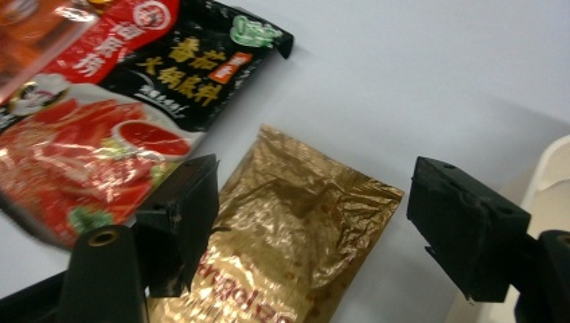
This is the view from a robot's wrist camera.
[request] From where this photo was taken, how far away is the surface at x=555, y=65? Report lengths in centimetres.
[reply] I'd estimate 20.0cm.
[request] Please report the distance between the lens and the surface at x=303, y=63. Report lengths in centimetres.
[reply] Maybe 22.7cm.
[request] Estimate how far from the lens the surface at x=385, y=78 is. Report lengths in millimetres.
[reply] Approximately 213mm.
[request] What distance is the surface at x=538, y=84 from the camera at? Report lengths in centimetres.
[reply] The depth is 19.6cm.
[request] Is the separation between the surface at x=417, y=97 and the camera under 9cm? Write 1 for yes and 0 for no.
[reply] 0
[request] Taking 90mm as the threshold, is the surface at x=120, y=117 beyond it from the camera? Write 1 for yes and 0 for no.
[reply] 1
